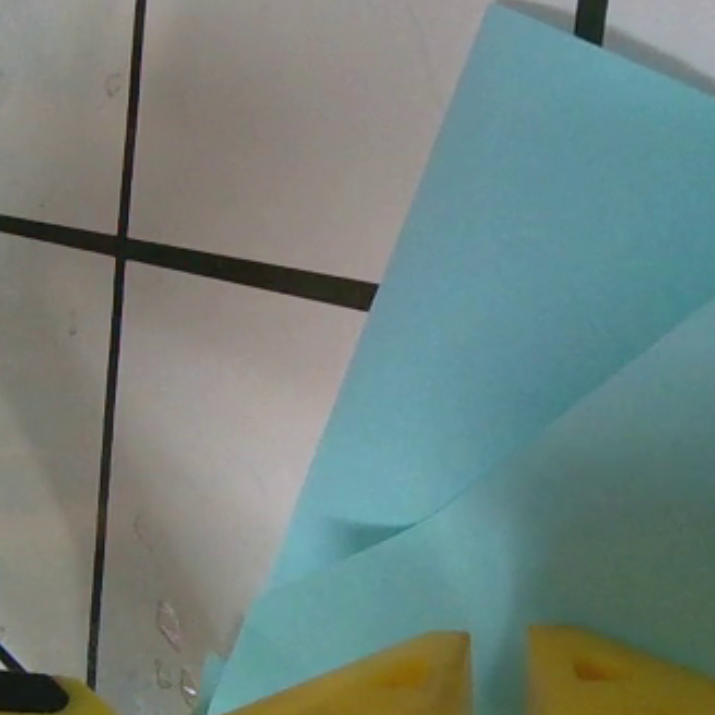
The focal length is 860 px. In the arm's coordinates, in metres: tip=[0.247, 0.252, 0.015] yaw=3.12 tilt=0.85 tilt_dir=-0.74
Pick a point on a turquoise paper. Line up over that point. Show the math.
Turquoise paper: at (698, 432)
Where the gripper would land: (526, 662)
Error right in the picture ≈ 0.021 m
Error up in the picture ≈ 0.026 m
Picture right, in the arm's axes = (cos(yaw), sin(yaw)) = (cos(3.12), sin(3.12)) = (-1.000, 0.022)
Picture up, in the arm's axes = (-sin(yaw), cos(yaw)) = (-0.022, -1.000)
Move = error right × picture right + error up × picture up = 0.021 × (-1.000, 0.022) + 0.026 × (-0.022, -1.000) = (-0.022, -0.026) m
Target = tip + move = (0.247, 0.252) + (-0.022, -0.026) = (0.225, 0.226) m
Length of the move = √((-0.022)² + (-0.026)²) = 0.034 m
Lined up before the move (within 0.02 m)? 0.034 ≥ 0.02, so no
